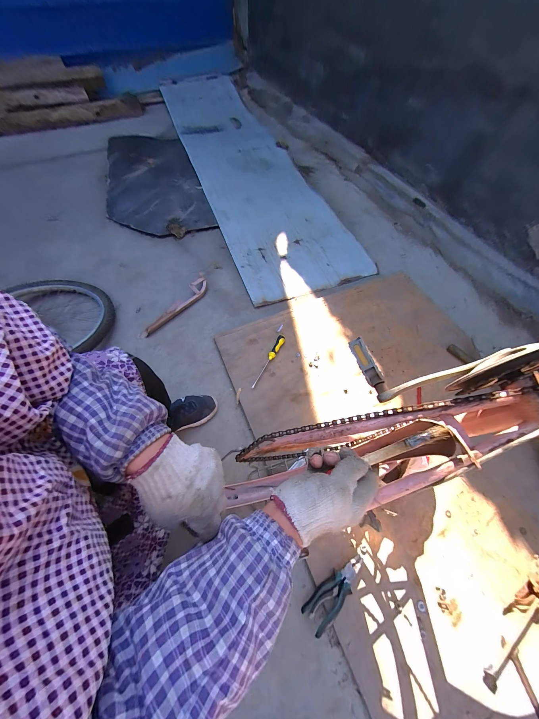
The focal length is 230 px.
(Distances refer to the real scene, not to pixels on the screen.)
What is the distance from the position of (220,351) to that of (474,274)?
1.308 metres

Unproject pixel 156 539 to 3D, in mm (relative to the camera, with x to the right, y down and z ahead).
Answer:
(-179, 283, 370)

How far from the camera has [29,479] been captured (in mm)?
182

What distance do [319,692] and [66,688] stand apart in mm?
717

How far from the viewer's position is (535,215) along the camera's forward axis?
3.412ft

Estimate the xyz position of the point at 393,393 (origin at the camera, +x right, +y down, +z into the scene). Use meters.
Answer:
(0.190, 0.052, 0.358)

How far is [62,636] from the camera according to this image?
0.505 ft

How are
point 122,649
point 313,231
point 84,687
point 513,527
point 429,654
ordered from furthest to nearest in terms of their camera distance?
point 313,231 → point 513,527 → point 429,654 → point 122,649 → point 84,687

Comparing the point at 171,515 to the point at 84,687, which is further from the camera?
the point at 171,515

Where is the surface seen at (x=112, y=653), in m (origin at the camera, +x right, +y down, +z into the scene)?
(-0.129, 0.242, 0.193)

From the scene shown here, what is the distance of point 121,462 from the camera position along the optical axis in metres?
0.255

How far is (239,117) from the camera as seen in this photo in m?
1.520

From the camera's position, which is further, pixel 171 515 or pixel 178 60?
pixel 178 60

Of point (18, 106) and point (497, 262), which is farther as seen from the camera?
point (18, 106)

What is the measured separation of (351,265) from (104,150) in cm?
163.4

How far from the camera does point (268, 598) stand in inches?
8.49

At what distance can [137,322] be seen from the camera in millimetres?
981

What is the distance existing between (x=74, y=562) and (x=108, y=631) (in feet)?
0.182

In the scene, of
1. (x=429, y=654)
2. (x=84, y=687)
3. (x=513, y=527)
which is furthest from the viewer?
(x=513, y=527)

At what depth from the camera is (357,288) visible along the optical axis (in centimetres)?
107.6

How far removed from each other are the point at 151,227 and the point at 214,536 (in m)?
1.370

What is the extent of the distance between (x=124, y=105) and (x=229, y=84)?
2.478 ft

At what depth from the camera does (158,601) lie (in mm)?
212
